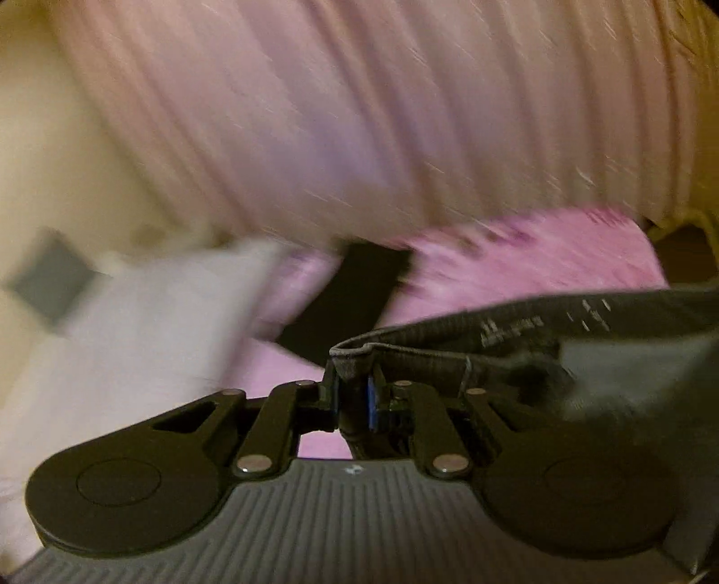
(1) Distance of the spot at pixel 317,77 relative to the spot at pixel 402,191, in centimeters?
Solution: 56.1 cm
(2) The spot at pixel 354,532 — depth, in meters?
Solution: 0.045 m
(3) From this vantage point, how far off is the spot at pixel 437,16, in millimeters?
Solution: 778 mm
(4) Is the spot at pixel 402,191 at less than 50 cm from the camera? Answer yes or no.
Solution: No
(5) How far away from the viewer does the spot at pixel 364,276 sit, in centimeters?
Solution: 78.7 cm
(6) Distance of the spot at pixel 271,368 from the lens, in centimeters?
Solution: 79.5 cm
